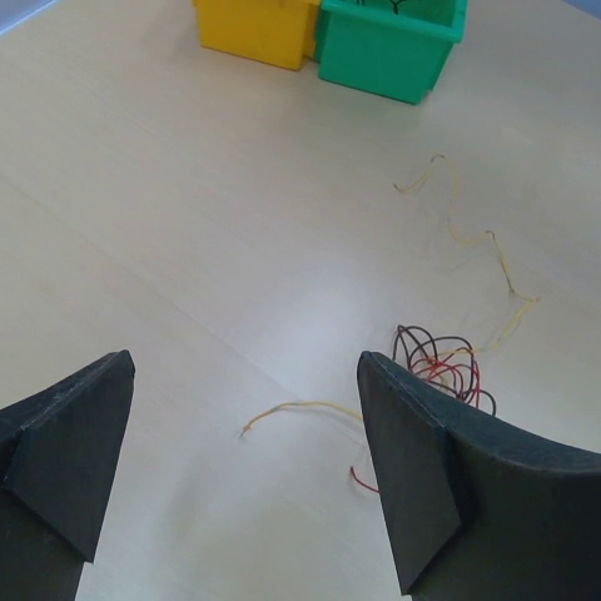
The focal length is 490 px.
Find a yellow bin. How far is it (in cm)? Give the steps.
Pixel: (273, 31)
Edges: (200, 35), (314, 35)
Size in the image = 314 - 200 = 114 px
Physical size ≈ 11.0 cm
Distance = focal length · physical size / size in the image = 490 · 11.0 / 114 = 47.3 cm
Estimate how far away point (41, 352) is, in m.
0.328
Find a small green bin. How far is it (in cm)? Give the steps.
Pixel: (381, 50)
Edges: (317, 51), (450, 51)
Size in the image = 450 - 317 = 133 px
Physical size ≈ 11.7 cm
Distance = focal length · physical size / size in the image = 490 · 11.7 / 133 = 43.1 cm
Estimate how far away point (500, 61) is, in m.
0.514
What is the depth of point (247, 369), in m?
0.336
